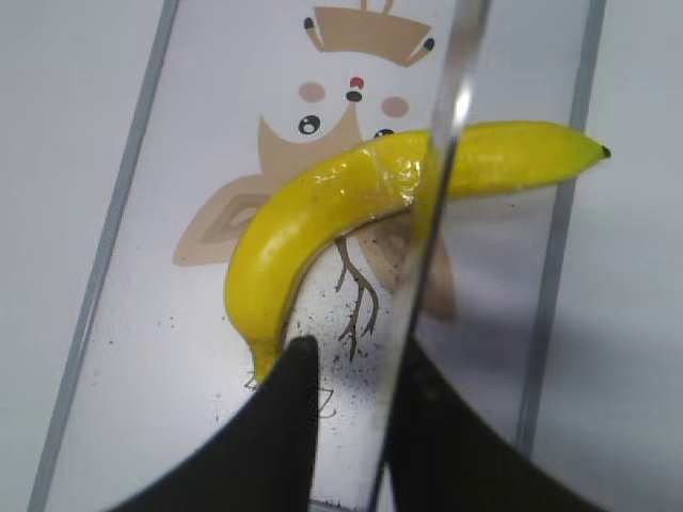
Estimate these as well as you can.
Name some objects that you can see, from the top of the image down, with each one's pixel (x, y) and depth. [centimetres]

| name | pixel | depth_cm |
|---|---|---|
| white deer print mat | [250, 96] | 26.5 |
| yellow banana | [380, 177] | 22.2 |

